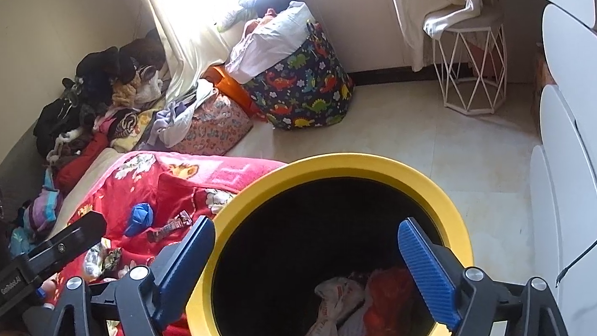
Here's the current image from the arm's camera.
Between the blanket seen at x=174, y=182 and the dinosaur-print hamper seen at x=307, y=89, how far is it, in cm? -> 89.3 centimetres.
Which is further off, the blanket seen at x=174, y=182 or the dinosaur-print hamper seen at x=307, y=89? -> The dinosaur-print hamper.
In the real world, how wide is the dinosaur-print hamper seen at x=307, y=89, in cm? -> 50.7 centimetres.
